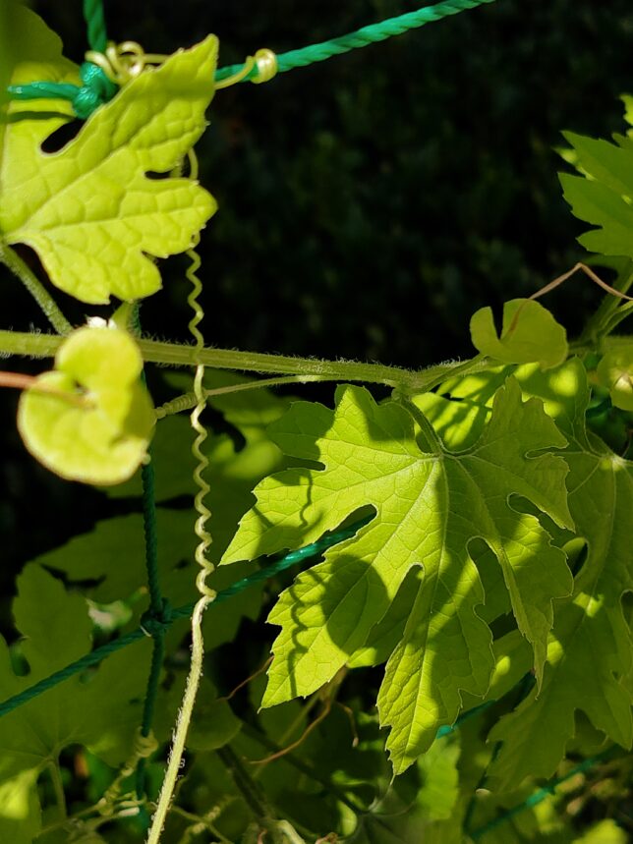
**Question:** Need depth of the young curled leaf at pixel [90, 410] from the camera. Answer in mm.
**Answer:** about 224 millimeters

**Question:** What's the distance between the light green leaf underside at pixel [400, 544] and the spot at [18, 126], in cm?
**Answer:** about 11.7 centimeters

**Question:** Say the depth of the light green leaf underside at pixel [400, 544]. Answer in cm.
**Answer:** about 31.6 centimeters

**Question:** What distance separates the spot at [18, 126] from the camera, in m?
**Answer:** about 0.268 meters

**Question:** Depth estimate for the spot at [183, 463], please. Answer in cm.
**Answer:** about 41.5 centimeters

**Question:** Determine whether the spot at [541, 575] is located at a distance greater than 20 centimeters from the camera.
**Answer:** yes

